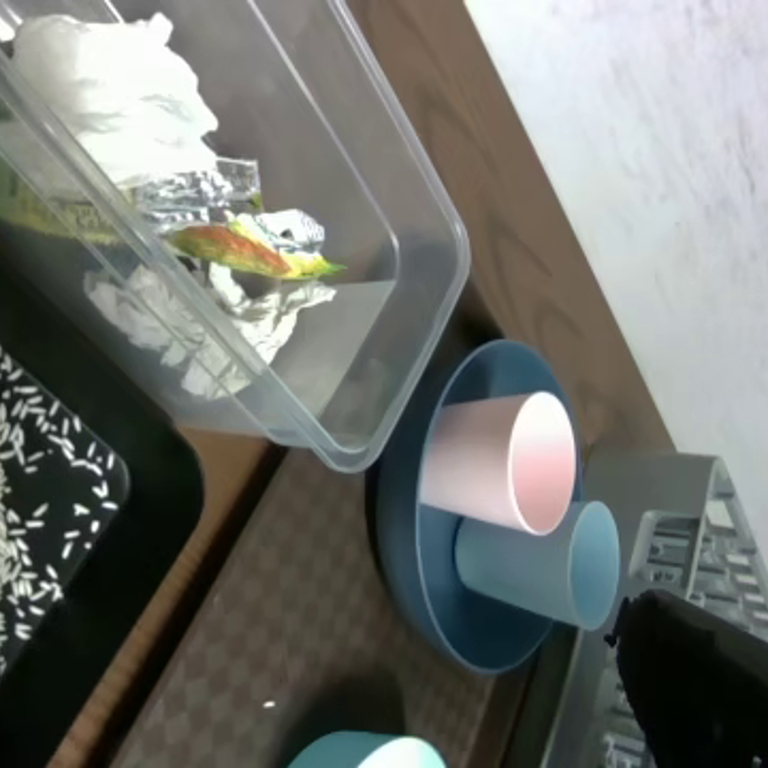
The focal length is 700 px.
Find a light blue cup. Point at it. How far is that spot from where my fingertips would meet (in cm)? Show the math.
Where the fingertips would meet: at (277, 631), depth: about 9.5 cm
Light blue cup: at (551, 574), depth: about 39.7 cm
Forward = object depth - fingertip depth = 39.7 - 9.5 = 30.2 cm
Right of the fingertips: about 15.4 cm
Down from the fingertips: about 7.5 cm
Total distance = sqrt(forward^2 + right^2 + down^2) = sqrt(30.2^2 + 15.4^2 + 7.5^2) = 34.7 cm
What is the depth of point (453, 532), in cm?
45.9
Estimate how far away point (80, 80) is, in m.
0.247
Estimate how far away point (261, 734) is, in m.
0.346
